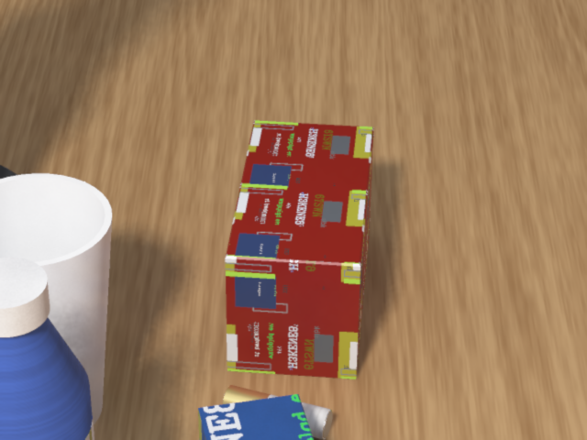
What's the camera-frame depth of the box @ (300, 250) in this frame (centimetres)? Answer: About 76.9 cm from the camera.
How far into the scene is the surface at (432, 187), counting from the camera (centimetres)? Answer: About 93.7 cm from the camera.
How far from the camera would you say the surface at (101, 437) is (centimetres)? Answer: 76.6 cm or so.
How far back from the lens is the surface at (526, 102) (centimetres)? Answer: I'd estimate 101.3 cm.
